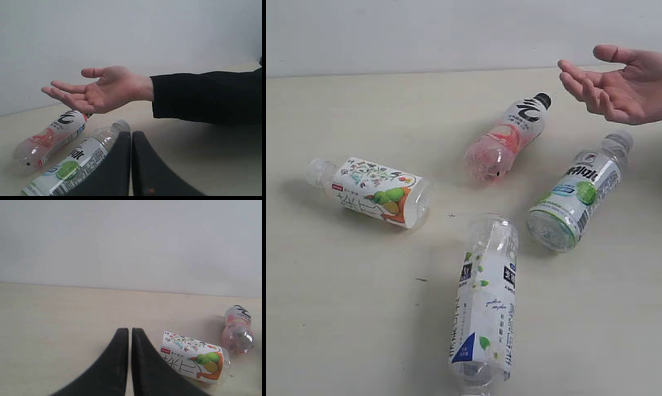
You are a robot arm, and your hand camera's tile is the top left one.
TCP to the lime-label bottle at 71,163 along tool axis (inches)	7.0
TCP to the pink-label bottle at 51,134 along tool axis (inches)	11.4
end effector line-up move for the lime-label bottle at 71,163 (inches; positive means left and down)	(3.8, 6.4)
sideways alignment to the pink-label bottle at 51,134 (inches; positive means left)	6.8
